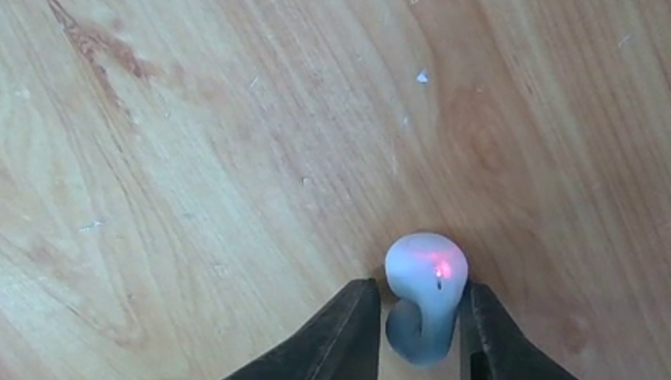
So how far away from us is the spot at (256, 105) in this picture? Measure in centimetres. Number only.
14.3
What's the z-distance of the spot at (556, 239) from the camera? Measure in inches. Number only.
5.4
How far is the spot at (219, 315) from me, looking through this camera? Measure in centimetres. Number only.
16.6
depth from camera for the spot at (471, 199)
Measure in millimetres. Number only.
139
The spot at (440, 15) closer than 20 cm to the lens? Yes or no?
yes
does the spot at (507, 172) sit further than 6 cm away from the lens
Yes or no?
yes
